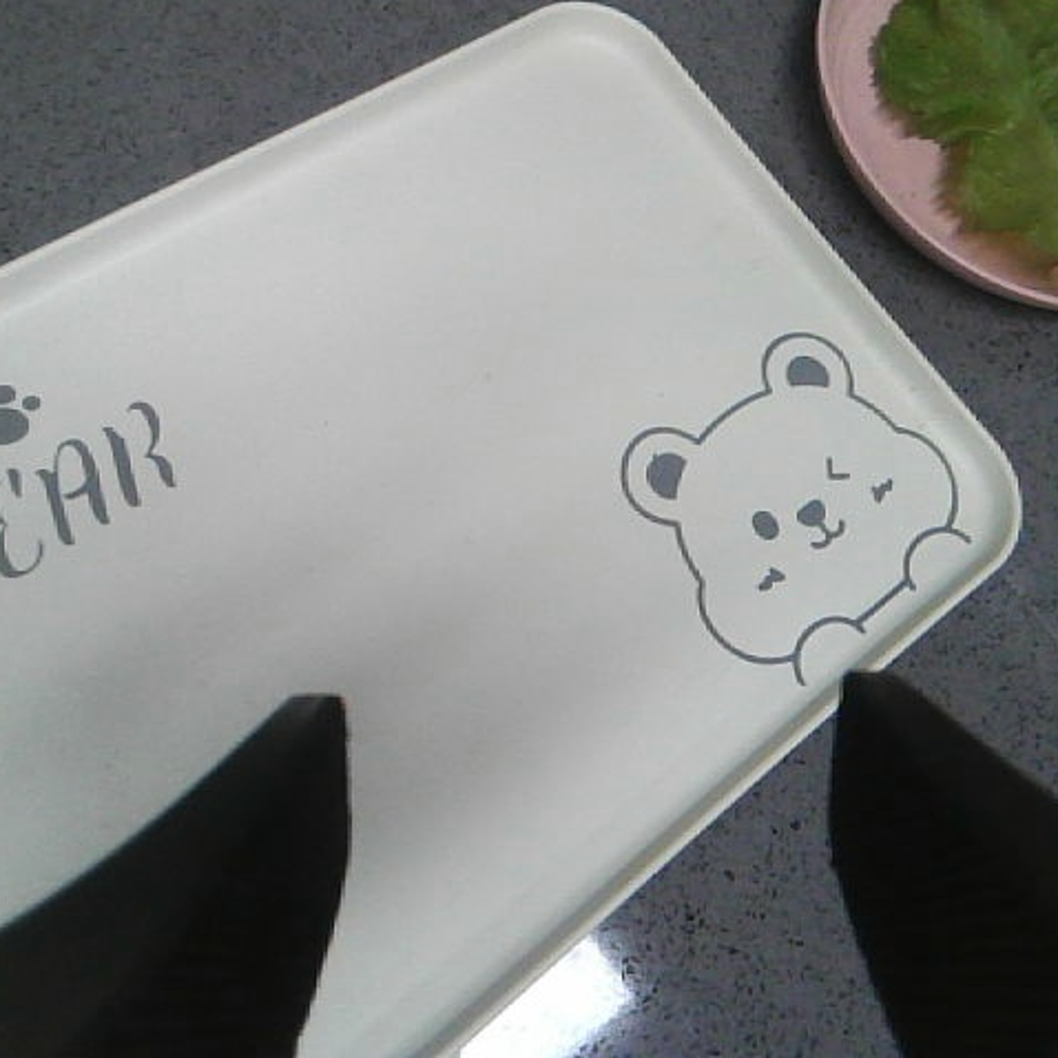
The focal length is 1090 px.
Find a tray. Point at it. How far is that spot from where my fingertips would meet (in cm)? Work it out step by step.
Where the fingertips would meet: at (588, 755), depth ~ 12.0 cm
Tray: at (474, 415), depth ~ 37.0 cm
Ahead = object depth - fingertip depth = 37.0 - 12.0 = 25.0 cm
Right of the fingertips ~ -3.8 cm
Down from the fingertips ~ -5.3 cm
Distance = sqrt(ahead**2 + right**2 + down**2) = sqrt(25.0**2 + (-3.8)**2 + (-5.3)**2) = 25.8 cm
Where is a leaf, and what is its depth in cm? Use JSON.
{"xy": [1025, 85], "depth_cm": 44.6}
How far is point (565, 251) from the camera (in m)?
0.40
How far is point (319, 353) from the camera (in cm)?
36.4
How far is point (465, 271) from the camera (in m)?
0.39
